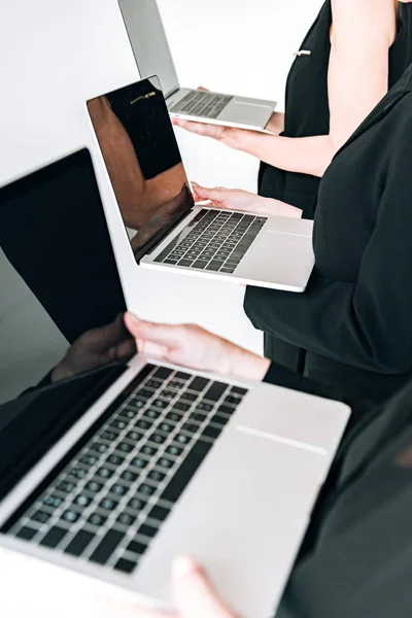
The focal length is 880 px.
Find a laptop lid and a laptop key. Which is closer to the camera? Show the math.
Laptop lid: pixel (142, 161), depth ~ 112.7 cm
Laptop key: pixel (185, 472), depth ~ 78.2 cm
Comparison: 78.2 < 112.7
Closer to the camera: laptop key
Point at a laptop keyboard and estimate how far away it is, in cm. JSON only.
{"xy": [131, 471], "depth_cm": 78.3}
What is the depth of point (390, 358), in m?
0.977
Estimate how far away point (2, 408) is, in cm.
79.6
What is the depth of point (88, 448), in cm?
80.5
